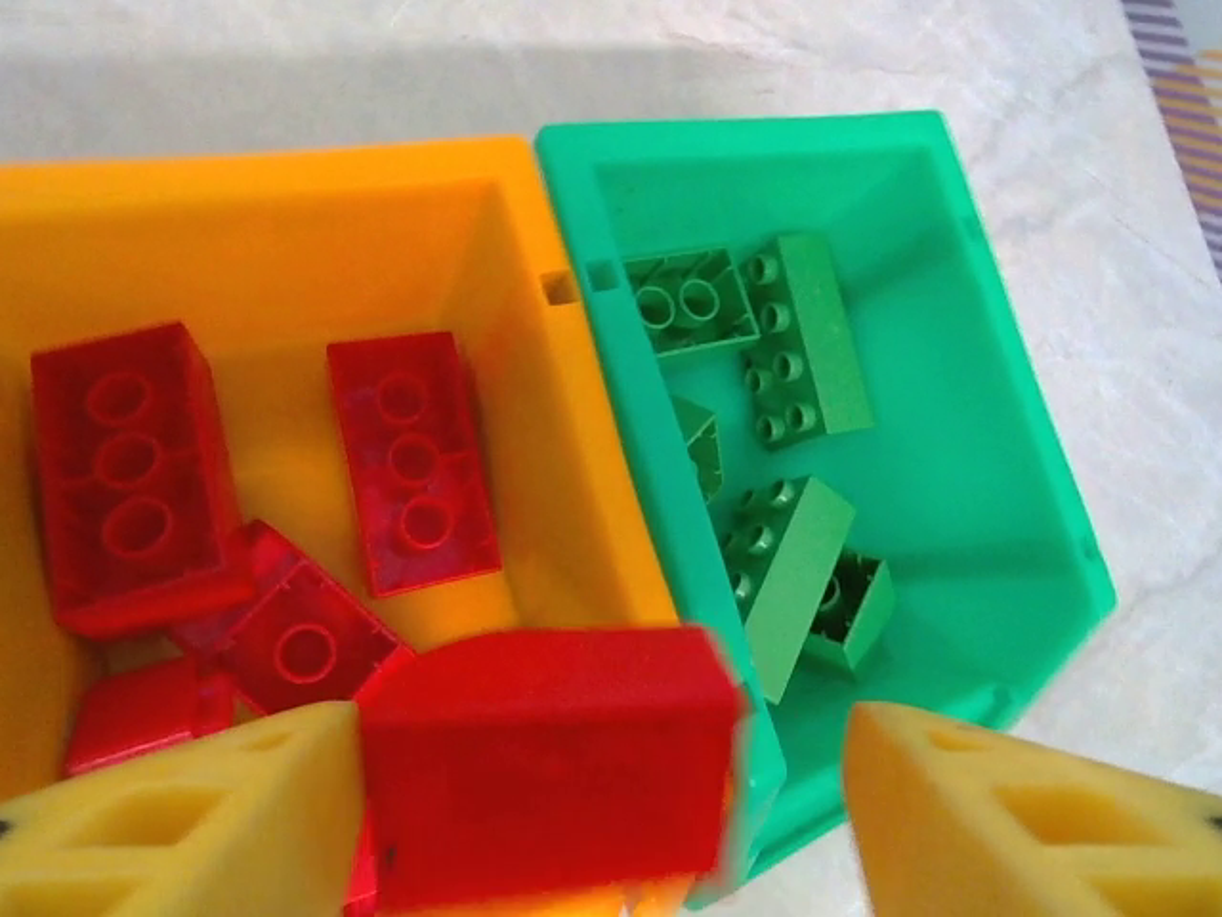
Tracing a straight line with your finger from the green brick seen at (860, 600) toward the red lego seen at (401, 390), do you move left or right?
Left
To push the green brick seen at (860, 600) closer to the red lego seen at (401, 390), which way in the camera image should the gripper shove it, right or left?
Left
